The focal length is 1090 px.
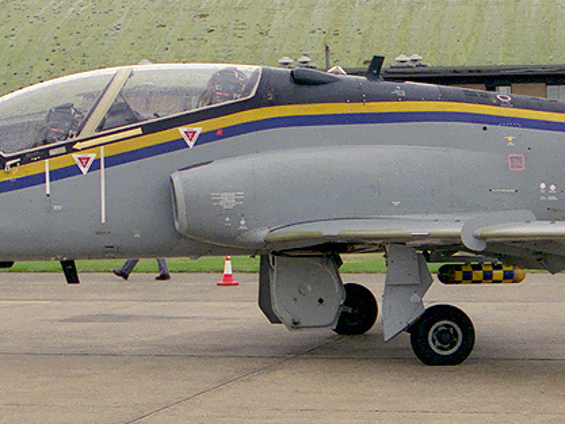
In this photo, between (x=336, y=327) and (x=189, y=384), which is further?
(x=336, y=327)

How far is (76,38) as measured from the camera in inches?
2050

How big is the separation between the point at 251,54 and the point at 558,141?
39.6 m

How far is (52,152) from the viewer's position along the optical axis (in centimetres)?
1025

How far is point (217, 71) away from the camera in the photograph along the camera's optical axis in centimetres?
1057

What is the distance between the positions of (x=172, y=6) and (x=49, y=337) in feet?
140

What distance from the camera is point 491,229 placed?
913cm

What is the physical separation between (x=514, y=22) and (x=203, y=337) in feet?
134

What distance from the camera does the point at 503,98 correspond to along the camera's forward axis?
10.8 m

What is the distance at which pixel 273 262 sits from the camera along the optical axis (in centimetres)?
1072

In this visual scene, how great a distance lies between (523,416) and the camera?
7531mm

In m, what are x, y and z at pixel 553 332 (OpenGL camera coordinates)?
(3.04, -1.35, -12.11)

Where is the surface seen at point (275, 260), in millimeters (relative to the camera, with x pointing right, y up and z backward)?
(-63, -476, -10684)

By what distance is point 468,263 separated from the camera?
10463mm

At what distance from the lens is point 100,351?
11.3 metres

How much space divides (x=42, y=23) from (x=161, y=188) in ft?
150

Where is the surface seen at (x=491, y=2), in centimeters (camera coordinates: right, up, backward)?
(1007, 1013, -5170)

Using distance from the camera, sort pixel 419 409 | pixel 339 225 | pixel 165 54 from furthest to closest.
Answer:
pixel 165 54 > pixel 339 225 > pixel 419 409

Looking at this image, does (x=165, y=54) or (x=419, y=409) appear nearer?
(x=419, y=409)

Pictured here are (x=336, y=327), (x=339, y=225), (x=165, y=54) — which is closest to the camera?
(x=339, y=225)

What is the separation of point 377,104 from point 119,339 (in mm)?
4107

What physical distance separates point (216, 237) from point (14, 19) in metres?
47.7

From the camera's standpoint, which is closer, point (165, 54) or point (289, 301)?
point (289, 301)
